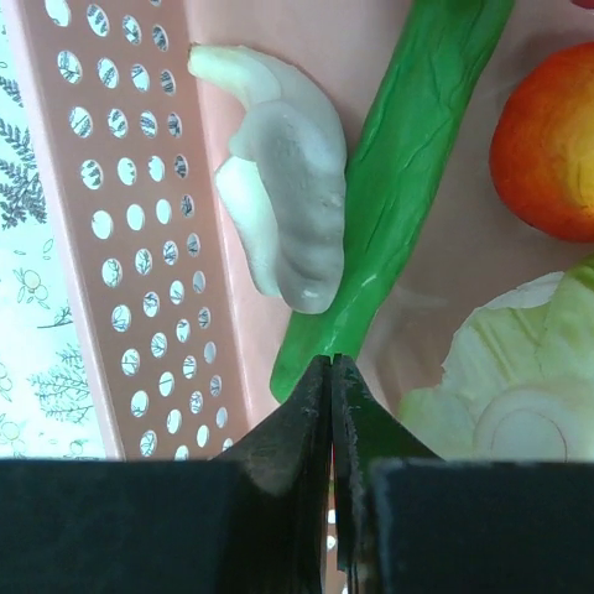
Say whether the arm needs to shift left or right to align with the pink basket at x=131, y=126.
(A) right (B) left
=> B
Say whether the arm needs to shift left or right to align with the long green vegetable at x=452, y=30.
(A) left (B) right
=> B
How far ahead of the fingertips is the long green vegetable at x=452, y=30, measured along the gripper's pointing direction?
(A) 13.9 cm (B) 8.6 cm (C) 22.3 cm
=> B
Checking: how far is the pink basket from my camera right now?
(A) 17.1 cm (B) 10.9 cm
=> A
